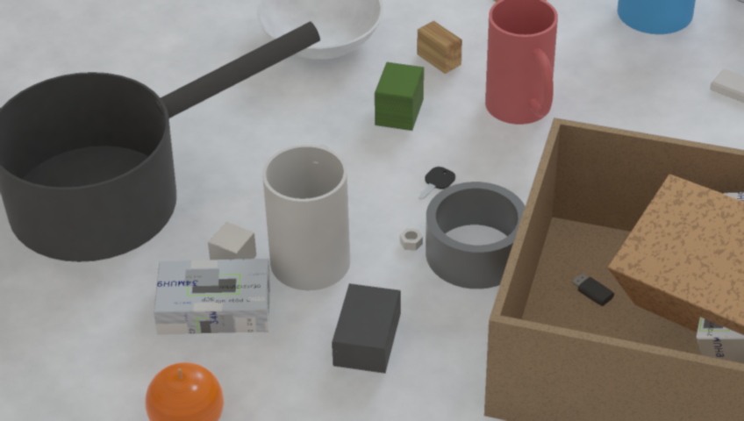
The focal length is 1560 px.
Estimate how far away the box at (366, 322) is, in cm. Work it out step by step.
Physical size ≈ 7.8 cm
Edges: (355, 369), (376, 287)
Size in pixels = sqrt((376 - 355)^2 + (369 - 287)^2) = 85 px
Distance = focal length * physical size / size in pixels = 1560 * 7.8 / 85 = 143.2 cm
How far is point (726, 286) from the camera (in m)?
1.26
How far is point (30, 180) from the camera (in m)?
1.55
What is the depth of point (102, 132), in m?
1.57
